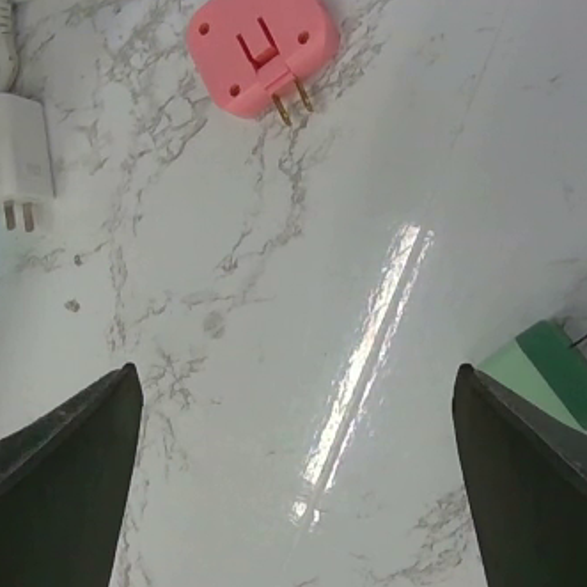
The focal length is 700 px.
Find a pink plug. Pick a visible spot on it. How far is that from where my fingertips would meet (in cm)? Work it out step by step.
Where the fingertips would meet: at (294, 388), depth ≈ 14.9 cm
Pink plug: at (265, 32), depth ≈ 31.3 cm
Ahead = object depth − fingertip depth = 31.3 − 14.9 = 16.4 cm
Right of the fingertips ≈ -1.6 cm
Down from the fingertips ≈ -13.7 cm
Distance = √(ahead² + right² + down²) = √(16.4² + (-1.6)² + (-13.7)²) = 21.4 cm
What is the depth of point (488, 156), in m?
0.28
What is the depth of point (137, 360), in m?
0.36
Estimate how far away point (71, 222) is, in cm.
38.2
